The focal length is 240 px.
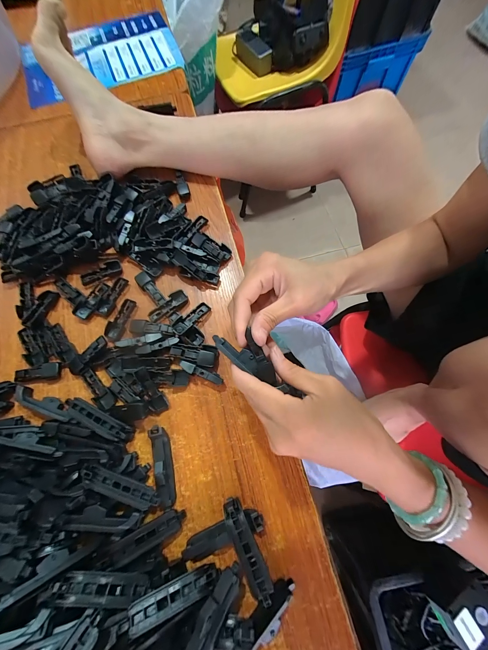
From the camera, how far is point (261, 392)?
177 millimetres

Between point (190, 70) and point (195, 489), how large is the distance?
1028mm

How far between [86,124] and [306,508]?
0.517m

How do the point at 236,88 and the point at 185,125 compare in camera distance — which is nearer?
the point at 185,125

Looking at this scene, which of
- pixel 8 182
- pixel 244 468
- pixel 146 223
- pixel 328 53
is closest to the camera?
pixel 244 468

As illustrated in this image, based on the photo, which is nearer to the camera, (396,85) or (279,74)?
(279,74)

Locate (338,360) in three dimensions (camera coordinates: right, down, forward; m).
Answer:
(0.187, 0.071, 0.484)

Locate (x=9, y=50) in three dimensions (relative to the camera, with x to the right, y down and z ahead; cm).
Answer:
(-42.3, -49.7, 44.3)

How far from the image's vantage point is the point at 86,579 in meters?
0.193

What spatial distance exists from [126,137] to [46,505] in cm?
41.7

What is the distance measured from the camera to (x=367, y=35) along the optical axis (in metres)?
0.912

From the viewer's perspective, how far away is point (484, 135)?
0.704ft

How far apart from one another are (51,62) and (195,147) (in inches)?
7.71

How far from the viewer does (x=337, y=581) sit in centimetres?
21.4

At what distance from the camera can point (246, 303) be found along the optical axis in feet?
0.662

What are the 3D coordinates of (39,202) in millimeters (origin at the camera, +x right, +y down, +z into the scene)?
(-287, -171, 344)

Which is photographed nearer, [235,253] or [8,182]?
[235,253]

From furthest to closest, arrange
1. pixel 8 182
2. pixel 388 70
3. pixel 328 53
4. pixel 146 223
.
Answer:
1. pixel 388 70
2. pixel 328 53
3. pixel 8 182
4. pixel 146 223

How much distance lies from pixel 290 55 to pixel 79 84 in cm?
69.9

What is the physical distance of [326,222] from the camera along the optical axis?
3.243 ft

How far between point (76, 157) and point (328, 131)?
0.375m

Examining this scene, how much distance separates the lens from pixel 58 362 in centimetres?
27.5

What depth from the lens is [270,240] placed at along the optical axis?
3.343ft
